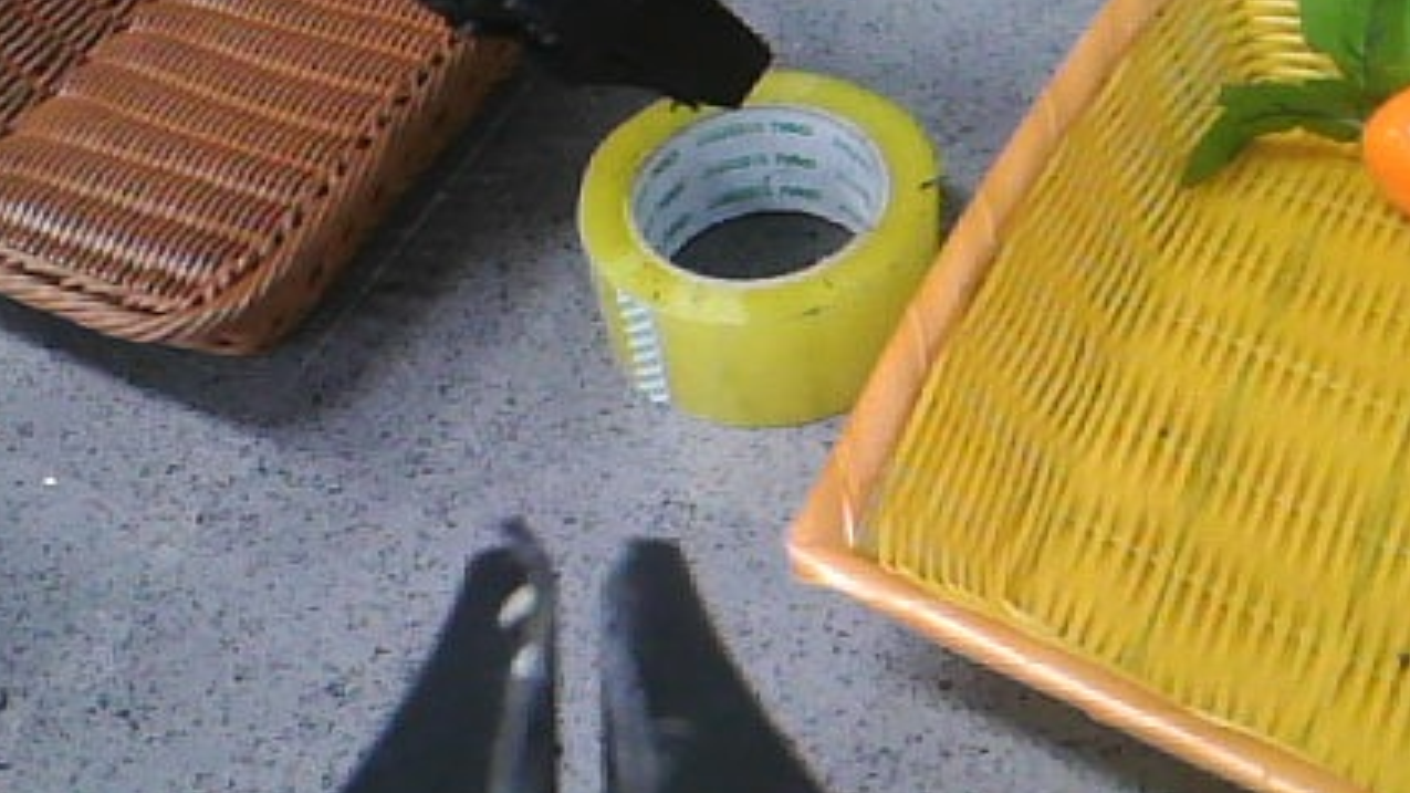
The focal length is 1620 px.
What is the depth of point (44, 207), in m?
0.627
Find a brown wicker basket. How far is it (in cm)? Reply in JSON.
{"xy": [127, 121], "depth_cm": 65.4}
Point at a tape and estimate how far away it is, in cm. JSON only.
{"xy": [748, 353], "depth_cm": 47.4}
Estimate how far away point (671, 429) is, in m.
0.504
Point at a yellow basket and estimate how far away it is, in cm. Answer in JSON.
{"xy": [1225, 456], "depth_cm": 44.6}
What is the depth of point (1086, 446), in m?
0.453
